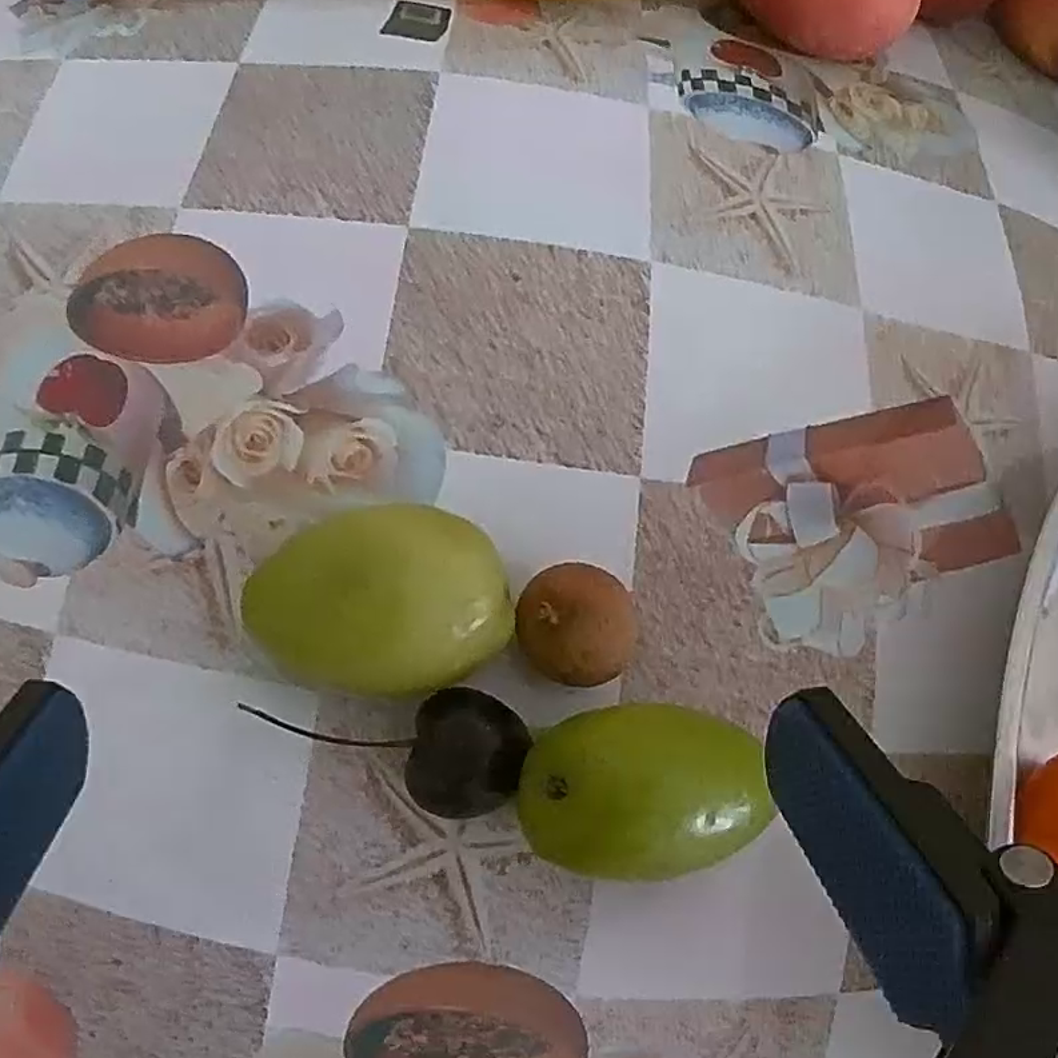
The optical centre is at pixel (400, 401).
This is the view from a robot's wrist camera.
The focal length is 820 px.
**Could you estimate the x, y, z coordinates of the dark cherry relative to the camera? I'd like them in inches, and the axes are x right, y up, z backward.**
(0.4, -2.4, -6.1)

